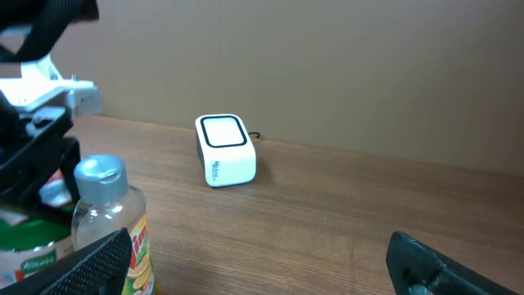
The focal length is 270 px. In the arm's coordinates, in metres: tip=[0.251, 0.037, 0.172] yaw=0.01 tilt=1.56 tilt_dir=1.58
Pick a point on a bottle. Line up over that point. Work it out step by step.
Bottle: at (110, 210)
Spot straight below the gripper: below the picture
Gap right in the picture ≈ -0.100 m
Gap up in the picture ≈ 0.077 m
Picture right, in the arm's axes = (cos(yaw), sin(yaw)) = (cos(0.01), sin(0.01)) = (1.000, 0.010)
Picture up, in the arm's axes = (-sin(yaw), cos(yaw)) = (-0.010, 1.000)
Move = gap right * picture right + gap up * picture up = -0.100 * (1.000, 0.010) + 0.077 * (-0.010, 1.000) = (-0.101, 0.076) m
Goal = tip + move = (0.251, 0.037) + (-0.101, 0.076) = (0.150, 0.113) m
Length of the move = sqrt((-0.101)^2 + 0.076^2) = 0.126 m
Lined up already (within 0.02 m)? 0.126 >= 0.02, so no
